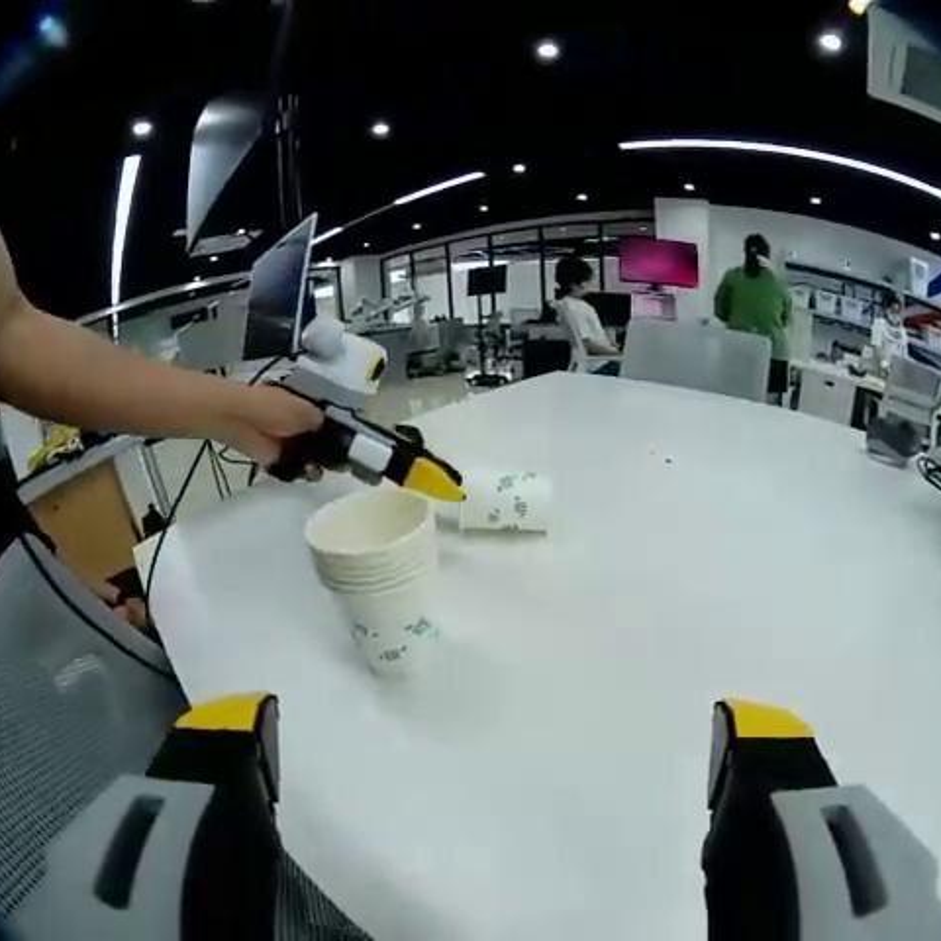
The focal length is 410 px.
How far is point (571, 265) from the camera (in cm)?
209.8
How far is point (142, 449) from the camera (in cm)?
125.4
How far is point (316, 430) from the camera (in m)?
0.318
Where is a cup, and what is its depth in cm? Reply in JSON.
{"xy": [357, 524], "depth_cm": 24.7}
